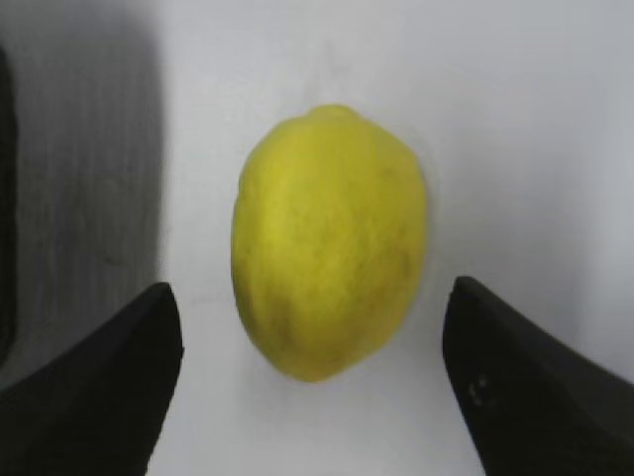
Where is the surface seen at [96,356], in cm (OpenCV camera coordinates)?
(-3.9, 2.4, 8.7)

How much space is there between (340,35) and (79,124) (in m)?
0.095

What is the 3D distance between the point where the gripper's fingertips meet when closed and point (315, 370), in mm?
13

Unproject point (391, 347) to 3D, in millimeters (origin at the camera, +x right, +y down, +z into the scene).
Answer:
(26, 46, 177)

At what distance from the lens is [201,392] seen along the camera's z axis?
18.2 cm

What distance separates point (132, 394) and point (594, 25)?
0.565 feet

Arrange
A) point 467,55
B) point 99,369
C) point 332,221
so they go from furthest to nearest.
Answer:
1. point 467,55
2. point 332,221
3. point 99,369

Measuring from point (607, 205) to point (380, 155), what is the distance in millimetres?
91

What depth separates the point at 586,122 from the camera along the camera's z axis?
0.164 meters

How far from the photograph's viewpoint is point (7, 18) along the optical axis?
16.6 centimetres

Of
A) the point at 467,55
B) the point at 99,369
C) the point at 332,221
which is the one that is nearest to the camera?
the point at 99,369

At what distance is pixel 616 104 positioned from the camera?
0.534ft

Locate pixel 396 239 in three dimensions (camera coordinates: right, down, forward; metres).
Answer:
(0.020, 0.005, 0.128)

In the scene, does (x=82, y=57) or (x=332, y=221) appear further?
(x=82, y=57)

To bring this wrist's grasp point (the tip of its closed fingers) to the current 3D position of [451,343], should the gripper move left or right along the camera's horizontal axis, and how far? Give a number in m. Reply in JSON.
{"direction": "right", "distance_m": 0.032}

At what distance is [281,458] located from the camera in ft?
0.608

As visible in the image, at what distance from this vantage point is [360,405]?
18.1 centimetres

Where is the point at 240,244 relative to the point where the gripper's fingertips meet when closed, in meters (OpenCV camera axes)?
(-0.019, -0.019, 0.003)

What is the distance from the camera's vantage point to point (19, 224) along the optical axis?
17.6 centimetres

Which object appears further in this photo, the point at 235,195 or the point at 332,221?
the point at 235,195

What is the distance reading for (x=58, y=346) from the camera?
181 millimetres

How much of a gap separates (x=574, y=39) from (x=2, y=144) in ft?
0.641

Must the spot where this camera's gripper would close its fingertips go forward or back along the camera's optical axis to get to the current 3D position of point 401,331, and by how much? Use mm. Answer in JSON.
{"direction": "forward", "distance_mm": 55}

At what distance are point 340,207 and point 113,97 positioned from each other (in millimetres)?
100

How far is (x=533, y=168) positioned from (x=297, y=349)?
0.340 ft

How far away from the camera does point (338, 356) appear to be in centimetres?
12.4

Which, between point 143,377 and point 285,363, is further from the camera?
point 285,363
